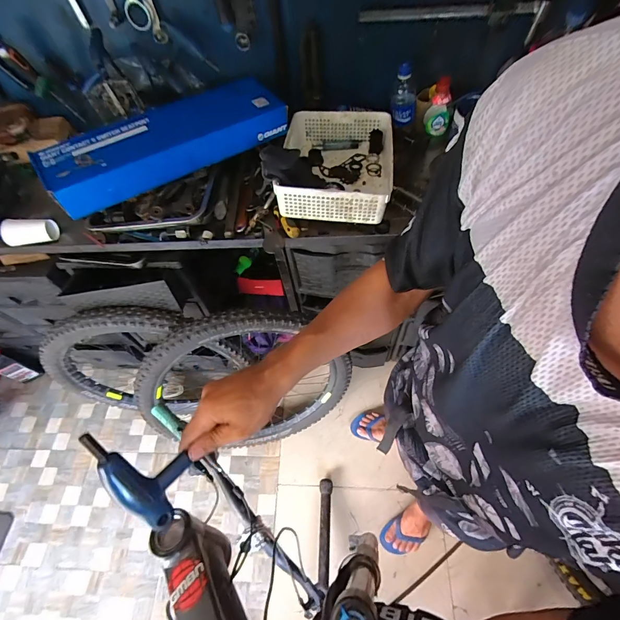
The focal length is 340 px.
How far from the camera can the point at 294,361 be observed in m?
0.405

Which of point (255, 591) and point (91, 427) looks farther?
point (91, 427)

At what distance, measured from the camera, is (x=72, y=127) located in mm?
990

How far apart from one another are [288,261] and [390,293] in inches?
19.36

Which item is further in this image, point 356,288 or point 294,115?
point 294,115

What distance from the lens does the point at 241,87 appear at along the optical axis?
0.814 metres

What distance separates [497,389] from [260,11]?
91.6 cm

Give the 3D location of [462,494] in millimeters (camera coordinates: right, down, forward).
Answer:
(172, 208, 381)

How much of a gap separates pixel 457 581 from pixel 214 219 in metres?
1.332

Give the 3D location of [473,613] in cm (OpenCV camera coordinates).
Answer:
(50.5, 93.9, 104.3)

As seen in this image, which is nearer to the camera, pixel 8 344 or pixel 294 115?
pixel 294 115

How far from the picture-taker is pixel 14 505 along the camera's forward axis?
133.0 cm

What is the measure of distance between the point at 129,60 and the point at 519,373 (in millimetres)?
1033

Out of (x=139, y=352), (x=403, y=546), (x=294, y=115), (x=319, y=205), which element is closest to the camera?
(x=319, y=205)

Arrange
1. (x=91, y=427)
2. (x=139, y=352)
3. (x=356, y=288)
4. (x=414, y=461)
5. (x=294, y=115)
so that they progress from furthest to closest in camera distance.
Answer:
(x=91, y=427)
(x=139, y=352)
(x=294, y=115)
(x=414, y=461)
(x=356, y=288)

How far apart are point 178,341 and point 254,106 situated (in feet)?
1.967

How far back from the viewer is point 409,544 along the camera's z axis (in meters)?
1.138

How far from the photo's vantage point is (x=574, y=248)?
18.7cm

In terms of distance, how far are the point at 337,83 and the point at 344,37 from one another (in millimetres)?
103

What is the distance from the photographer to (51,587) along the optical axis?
117.8 centimetres

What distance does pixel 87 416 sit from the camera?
151.2 centimetres

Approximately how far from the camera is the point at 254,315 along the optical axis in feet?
2.984

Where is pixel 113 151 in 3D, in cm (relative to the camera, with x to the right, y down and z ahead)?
(-40.2, -32.5, 69.0)
